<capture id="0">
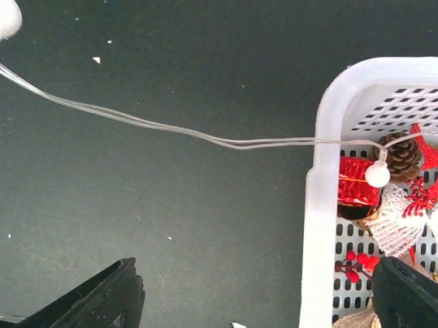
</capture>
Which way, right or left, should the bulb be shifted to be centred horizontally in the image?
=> left
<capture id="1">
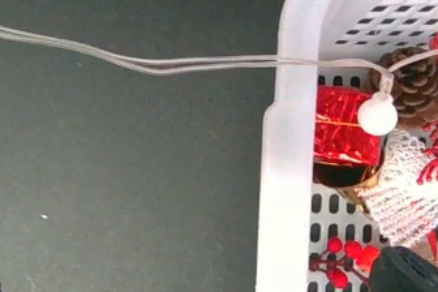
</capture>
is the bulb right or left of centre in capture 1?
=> right
